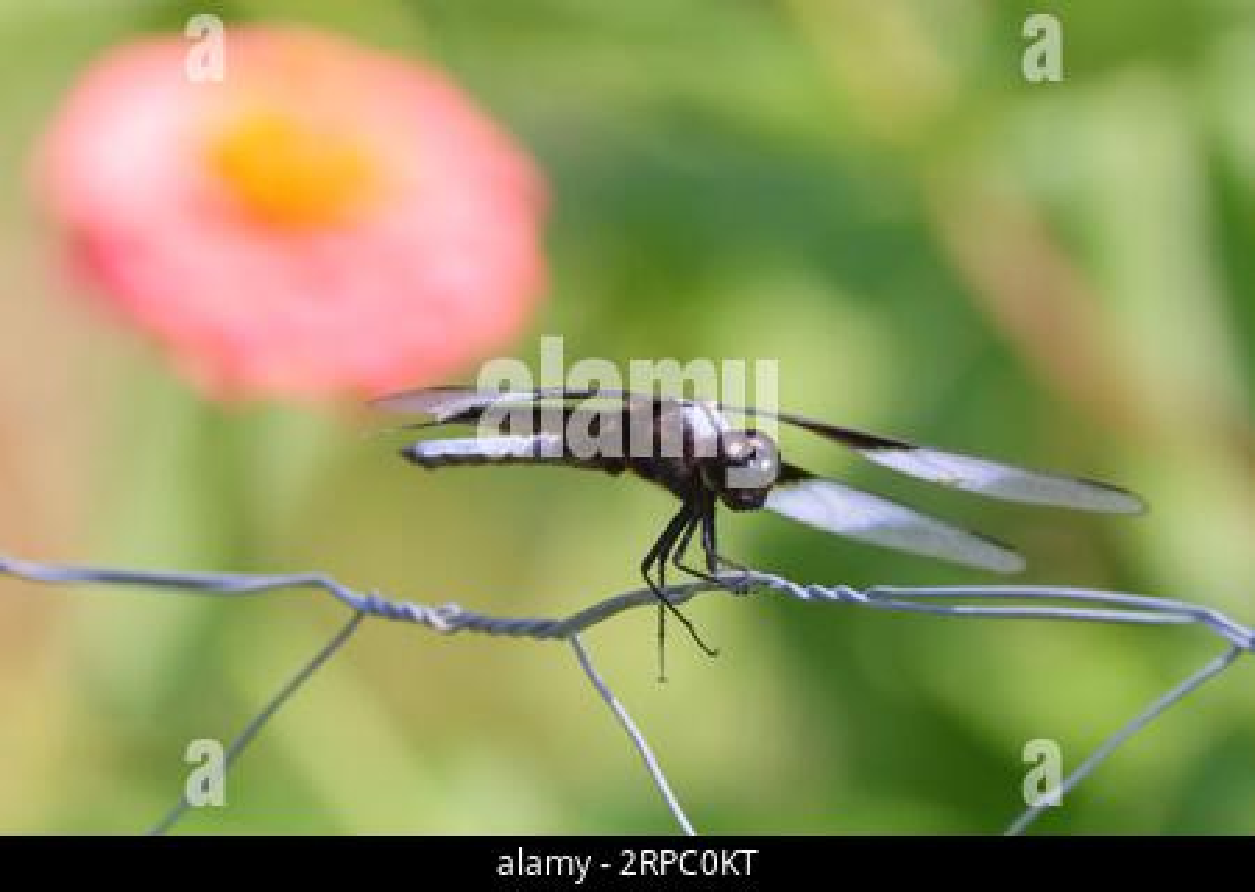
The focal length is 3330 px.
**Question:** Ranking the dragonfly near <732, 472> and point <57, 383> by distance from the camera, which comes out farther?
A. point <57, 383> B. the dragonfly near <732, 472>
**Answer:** A

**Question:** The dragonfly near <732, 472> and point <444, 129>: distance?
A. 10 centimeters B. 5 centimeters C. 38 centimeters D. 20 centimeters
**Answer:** A

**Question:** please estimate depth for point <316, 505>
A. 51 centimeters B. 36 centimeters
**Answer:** B

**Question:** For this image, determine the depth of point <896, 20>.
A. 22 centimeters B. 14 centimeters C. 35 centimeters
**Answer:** C

